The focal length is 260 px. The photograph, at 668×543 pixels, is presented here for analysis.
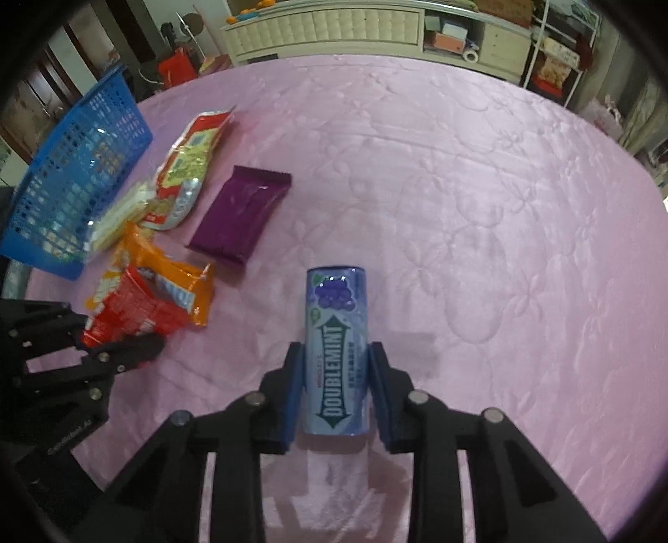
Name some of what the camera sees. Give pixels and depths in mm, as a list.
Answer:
- single blue-purple gum tube [337,355]: 106 mm

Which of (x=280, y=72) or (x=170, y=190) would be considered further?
(x=280, y=72)

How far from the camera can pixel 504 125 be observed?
171 millimetres

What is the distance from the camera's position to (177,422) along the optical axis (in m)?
0.060

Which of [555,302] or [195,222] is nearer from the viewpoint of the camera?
[555,302]

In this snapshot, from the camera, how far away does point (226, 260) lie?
145 millimetres

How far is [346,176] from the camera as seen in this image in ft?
0.528

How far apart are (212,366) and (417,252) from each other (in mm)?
133

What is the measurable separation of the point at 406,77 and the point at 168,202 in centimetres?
27.3

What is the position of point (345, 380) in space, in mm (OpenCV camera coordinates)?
(4, 41, 103)

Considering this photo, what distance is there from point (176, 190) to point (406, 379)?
0.708 ft

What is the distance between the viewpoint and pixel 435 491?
4.1 centimetres

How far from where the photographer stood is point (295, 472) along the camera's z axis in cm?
10.6

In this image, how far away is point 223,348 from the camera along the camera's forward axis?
132 mm

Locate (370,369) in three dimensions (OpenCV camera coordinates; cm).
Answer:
(1.5, 3.6, 10.5)

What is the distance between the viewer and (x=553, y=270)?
0.123 metres

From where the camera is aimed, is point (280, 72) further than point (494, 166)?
Yes

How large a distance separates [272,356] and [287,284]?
0.132ft
